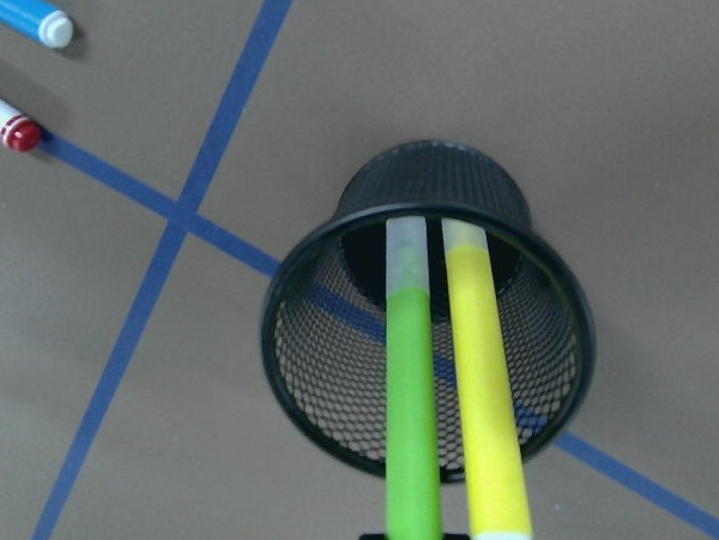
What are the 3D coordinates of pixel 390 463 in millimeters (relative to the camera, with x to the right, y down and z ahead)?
(9, 55, 157)

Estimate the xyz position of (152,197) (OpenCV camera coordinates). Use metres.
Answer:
(-0.093, -0.033, 0.250)

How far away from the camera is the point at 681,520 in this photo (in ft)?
0.87

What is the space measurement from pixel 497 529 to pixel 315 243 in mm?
92

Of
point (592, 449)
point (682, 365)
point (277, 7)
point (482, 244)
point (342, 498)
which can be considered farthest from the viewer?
point (342, 498)

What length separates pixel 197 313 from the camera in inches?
10.51

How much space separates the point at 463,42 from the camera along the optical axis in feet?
0.68

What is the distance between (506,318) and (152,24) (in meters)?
0.19

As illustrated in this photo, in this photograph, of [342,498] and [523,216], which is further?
[342,498]

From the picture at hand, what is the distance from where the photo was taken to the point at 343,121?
0.740ft

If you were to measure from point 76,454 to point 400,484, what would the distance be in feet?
0.77

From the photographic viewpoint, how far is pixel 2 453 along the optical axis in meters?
0.32

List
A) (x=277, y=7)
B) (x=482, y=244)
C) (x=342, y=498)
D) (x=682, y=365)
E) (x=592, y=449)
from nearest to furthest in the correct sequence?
(x=482, y=244)
(x=277, y=7)
(x=682, y=365)
(x=592, y=449)
(x=342, y=498)

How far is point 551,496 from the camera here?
27.1 cm

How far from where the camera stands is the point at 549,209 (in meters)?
0.23

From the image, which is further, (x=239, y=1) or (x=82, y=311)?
(x=82, y=311)

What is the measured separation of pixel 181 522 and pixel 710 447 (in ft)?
0.90

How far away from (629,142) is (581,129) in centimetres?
1.9

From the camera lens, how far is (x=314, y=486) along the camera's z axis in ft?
0.96

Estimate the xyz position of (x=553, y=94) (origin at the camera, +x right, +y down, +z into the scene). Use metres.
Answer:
(0.074, -0.067, 0.210)

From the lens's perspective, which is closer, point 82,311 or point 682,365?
point 682,365

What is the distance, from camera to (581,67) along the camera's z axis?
0.672 ft

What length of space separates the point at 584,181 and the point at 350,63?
0.10m
